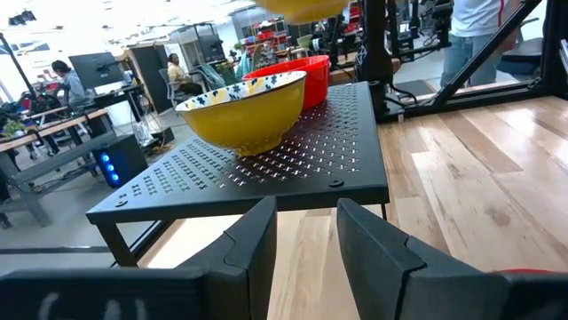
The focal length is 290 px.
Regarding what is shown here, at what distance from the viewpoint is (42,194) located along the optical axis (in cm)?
335.5

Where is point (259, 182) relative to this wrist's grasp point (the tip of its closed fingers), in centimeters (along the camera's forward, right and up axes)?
(9.6, -2.9, 0.5)

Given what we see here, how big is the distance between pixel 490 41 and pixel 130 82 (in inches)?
173.84

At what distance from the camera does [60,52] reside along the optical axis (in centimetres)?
396.1

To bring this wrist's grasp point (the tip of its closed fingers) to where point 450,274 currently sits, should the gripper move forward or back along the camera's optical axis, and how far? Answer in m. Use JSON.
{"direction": "back", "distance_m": 0.053}

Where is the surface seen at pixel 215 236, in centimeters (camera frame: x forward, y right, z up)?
(42.0, -10.4, -10.8)

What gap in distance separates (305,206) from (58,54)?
5.07 m

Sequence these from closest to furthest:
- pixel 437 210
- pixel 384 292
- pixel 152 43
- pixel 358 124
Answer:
pixel 384 292 < pixel 358 124 < pixel 437 210 < pixel 152 43

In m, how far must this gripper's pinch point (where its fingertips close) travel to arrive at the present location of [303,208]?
0.07

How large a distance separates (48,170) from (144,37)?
2231 mm

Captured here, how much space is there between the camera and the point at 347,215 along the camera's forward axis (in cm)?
9.2

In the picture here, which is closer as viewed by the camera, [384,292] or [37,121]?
[384,292]

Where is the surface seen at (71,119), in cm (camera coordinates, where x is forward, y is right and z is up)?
(303.9, -229.7, 46.3)

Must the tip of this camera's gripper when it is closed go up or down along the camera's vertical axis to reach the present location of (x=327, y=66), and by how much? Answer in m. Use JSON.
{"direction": "up", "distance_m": 0.151}

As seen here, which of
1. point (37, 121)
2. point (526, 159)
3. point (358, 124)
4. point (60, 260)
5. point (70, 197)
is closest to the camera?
point (358, 124)

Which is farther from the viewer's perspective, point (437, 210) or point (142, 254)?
point (142, 254)

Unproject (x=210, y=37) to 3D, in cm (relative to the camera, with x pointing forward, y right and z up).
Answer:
(429.4, -113.4, 187.6)

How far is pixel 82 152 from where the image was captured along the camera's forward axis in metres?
3.35

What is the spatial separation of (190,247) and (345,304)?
236 mm

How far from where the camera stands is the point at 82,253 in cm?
235.0

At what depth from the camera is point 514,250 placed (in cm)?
28.7

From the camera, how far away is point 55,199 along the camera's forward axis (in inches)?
143.56

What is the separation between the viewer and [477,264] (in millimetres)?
283

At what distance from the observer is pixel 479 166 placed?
1.450ft

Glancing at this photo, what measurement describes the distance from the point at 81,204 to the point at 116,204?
382.8 centimetres

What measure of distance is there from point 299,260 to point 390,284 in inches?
11.51

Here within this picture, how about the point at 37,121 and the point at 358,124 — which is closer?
the point at 358,124
